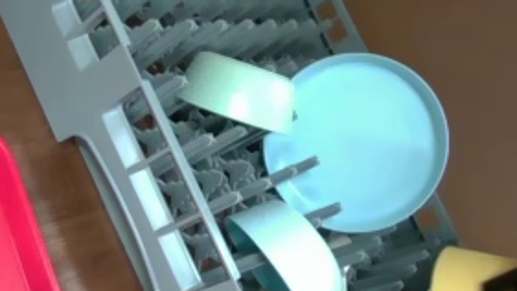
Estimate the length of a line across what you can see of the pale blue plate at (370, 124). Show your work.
Real size: about 15.6 cm
Edges: (332, 203), (397, 63)
Size in the image = sqrt((397 - 332)^2 + (203 - 63)^2) = 154 px
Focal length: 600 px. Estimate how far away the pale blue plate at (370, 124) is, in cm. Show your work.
Depth = focal length * real size / size in the image = 600 * 15.6 / 154 = 60.8 cm
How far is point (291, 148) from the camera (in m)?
0.622
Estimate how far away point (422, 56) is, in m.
0.849
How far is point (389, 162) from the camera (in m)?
0.619
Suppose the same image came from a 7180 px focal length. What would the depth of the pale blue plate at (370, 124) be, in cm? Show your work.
Depth = focal length * real size / size in the image = 7180 * 15.6 / 154 = 727.3 cm
